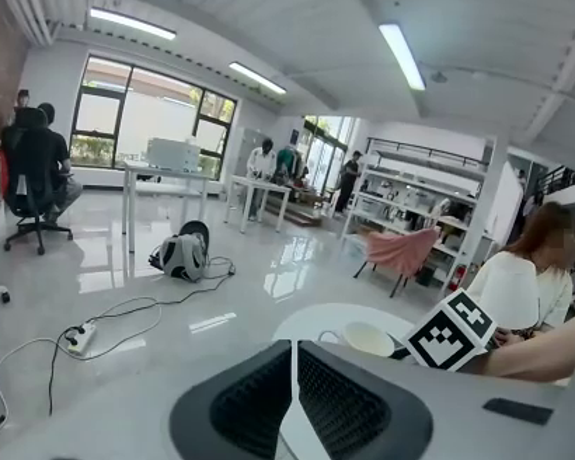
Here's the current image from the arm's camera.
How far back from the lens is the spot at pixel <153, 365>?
0.81m
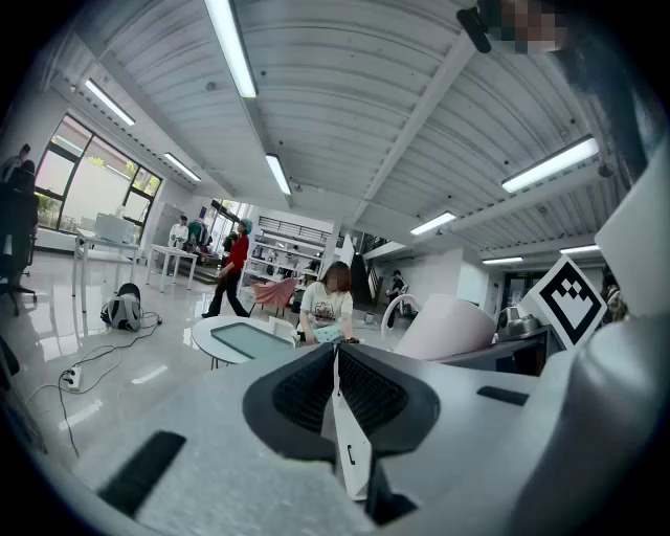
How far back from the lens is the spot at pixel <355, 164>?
2.31m
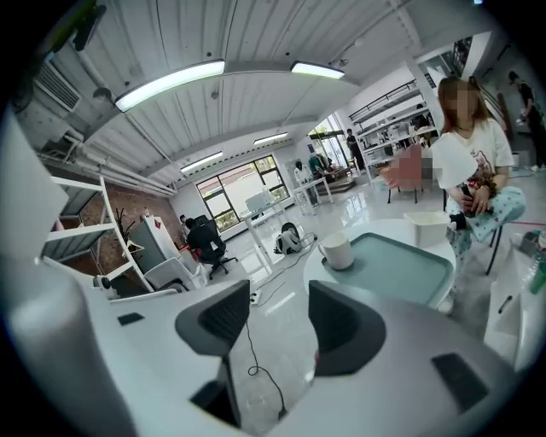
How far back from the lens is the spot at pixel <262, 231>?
3.87m
